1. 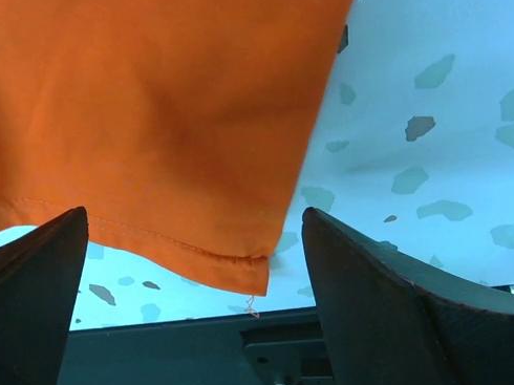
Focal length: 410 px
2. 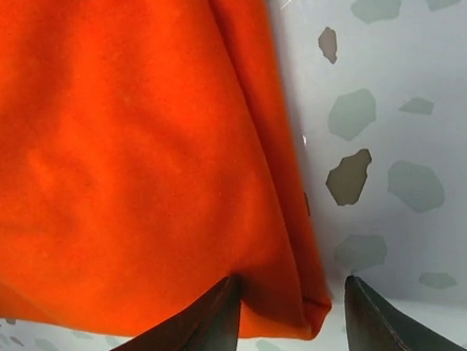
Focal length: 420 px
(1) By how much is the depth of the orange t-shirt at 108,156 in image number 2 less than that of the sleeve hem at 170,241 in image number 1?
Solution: 3.0in.
